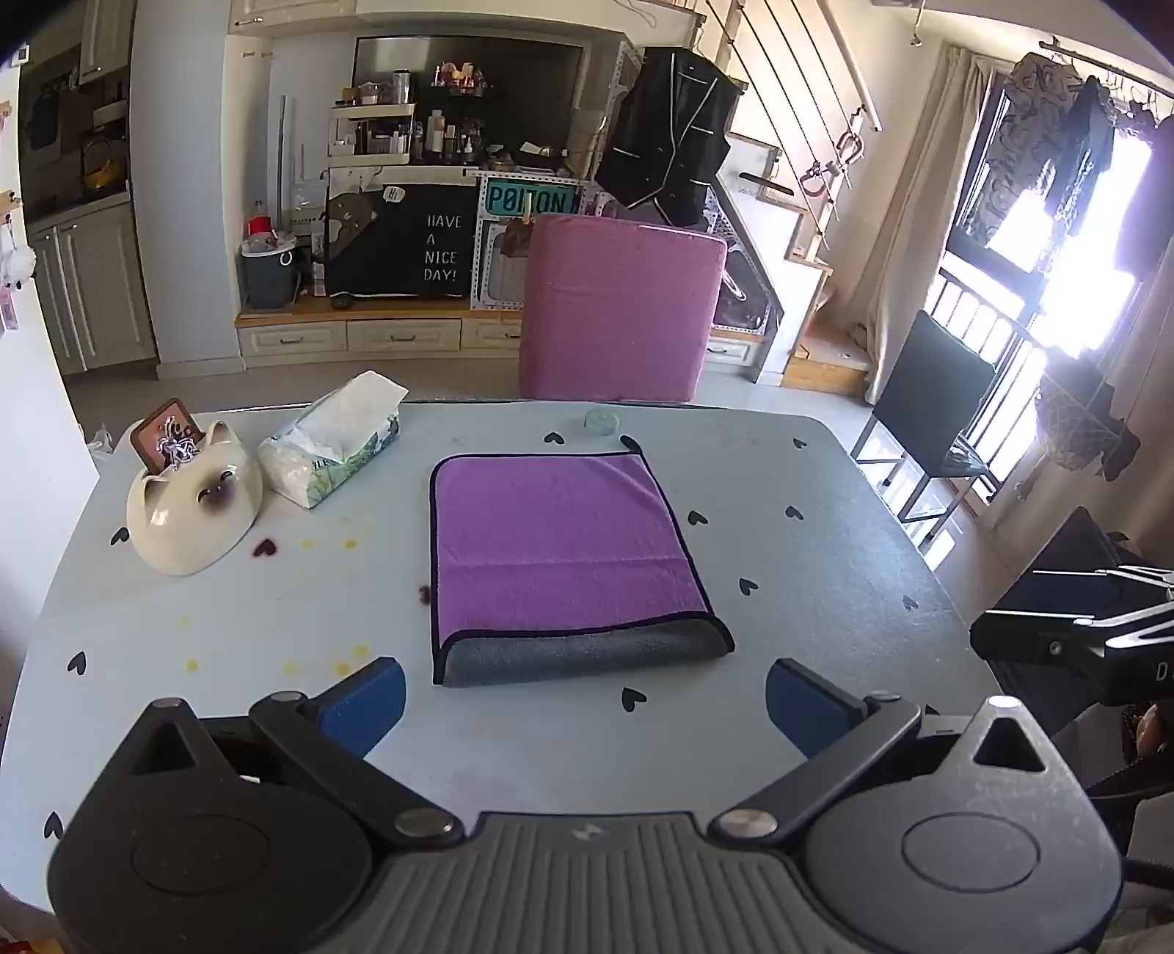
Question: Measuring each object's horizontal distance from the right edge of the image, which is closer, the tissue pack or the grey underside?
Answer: The grey underside

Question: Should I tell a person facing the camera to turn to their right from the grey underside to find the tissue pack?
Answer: Yes

